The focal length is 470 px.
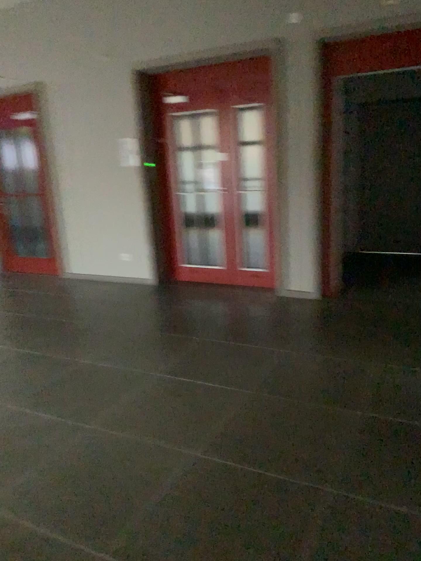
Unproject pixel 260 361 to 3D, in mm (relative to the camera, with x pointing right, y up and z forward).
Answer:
(368, -626, 3342)

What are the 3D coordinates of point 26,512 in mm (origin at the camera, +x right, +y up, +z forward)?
(-781, -1017, 1988)

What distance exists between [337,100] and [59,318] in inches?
132

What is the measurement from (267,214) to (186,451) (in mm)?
3007

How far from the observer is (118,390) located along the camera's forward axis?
3.04 metres

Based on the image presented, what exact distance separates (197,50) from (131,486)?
416cm

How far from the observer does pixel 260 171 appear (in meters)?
4.87

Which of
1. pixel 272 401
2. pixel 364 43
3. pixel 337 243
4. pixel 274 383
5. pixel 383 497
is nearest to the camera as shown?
pixel 383 497

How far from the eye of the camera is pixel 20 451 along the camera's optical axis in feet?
7.99

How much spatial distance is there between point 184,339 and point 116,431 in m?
1.34

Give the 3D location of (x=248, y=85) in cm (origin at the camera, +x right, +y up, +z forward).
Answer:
(39, 193, 477)

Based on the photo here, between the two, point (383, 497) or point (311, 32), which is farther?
point (311, 32)

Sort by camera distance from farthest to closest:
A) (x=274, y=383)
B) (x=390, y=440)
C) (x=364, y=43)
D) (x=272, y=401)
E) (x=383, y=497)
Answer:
(x=364, y=43) > (x=274, y=383) > (x=272, y=401) > (x=390, y=440) > (x=383, y=497)

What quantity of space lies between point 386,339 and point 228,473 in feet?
6.44

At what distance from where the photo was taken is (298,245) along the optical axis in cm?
472

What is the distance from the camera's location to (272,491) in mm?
2037

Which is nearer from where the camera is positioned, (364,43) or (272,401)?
(272,401)

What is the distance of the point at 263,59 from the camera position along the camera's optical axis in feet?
15.1

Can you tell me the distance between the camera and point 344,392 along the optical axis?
9.28ft

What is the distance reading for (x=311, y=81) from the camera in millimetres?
4301

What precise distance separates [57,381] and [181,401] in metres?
0.95

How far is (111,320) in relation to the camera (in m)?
4.36

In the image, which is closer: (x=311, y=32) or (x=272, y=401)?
(x=272, y=401)
